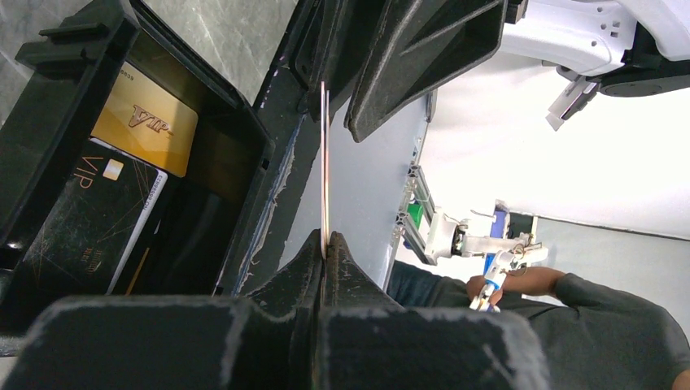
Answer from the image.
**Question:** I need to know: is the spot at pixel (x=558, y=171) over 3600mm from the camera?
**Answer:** no

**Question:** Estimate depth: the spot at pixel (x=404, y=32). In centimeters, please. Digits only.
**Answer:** 12.4

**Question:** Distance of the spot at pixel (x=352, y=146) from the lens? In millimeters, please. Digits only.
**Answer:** 543

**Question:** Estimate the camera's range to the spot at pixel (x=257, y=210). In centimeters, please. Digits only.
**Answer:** 25.4

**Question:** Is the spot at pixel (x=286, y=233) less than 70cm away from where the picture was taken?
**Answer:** yes

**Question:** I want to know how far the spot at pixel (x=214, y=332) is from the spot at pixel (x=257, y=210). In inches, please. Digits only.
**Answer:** 9.0

